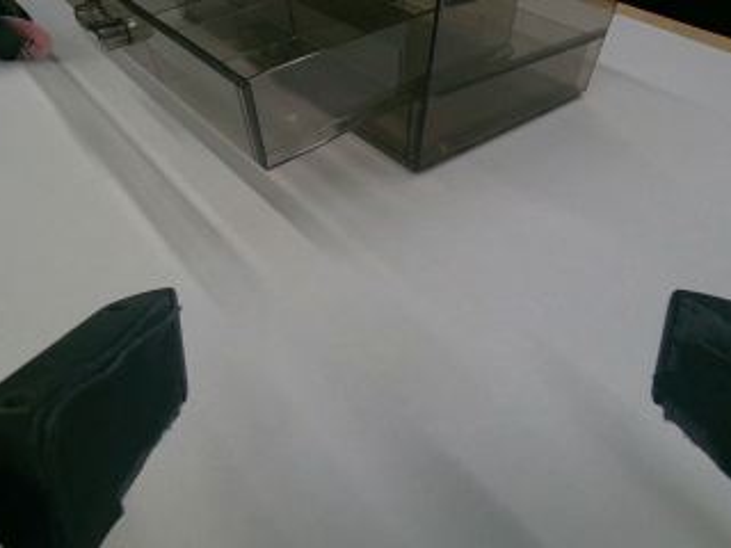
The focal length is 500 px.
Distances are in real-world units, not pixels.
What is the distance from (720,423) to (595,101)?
248mm

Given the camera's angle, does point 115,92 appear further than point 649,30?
No

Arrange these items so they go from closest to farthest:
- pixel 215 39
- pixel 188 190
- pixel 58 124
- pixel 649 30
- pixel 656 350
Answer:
pixel 656 350
pixel 188 190
pixel 58 124
pixel 215 39
pixel 649 30

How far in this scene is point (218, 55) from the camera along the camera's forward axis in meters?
0.292

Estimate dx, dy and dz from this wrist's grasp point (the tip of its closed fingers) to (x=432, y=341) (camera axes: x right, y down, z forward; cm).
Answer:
(1.0, 1.2, 4.3)

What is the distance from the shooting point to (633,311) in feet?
0.550

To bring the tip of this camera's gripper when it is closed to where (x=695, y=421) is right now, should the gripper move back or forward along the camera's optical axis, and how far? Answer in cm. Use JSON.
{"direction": "back", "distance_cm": 3.2}

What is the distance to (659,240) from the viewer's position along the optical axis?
195mm

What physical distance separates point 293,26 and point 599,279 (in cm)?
17.9

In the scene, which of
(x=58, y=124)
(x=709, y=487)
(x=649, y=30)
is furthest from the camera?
(x=649, y=30)

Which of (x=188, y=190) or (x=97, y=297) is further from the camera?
(x=188, y=190)

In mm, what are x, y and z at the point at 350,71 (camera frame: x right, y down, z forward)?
(-5, -68, 166)

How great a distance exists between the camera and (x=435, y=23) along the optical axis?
175 millimetres

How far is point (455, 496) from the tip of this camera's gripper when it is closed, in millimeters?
48

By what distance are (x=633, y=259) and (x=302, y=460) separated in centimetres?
14.3

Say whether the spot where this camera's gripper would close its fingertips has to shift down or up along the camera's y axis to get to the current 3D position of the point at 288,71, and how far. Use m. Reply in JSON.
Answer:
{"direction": "up", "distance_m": 0.069}

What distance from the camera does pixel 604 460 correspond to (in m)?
0.129

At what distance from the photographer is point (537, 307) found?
0.167 meters

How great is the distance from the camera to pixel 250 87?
142mm

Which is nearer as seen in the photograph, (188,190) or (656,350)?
(656,350)

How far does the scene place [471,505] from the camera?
0.120 m

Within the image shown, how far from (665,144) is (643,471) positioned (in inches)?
7.28

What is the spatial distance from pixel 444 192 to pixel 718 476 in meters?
0.135

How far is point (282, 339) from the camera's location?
0.501 feet

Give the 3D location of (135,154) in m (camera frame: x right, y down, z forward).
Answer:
(-0.102, -0.053, 0.221)

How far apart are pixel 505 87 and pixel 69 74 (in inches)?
9.15

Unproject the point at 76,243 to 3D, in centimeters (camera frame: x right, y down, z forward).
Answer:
(-10.4, -1.1, 17.8)
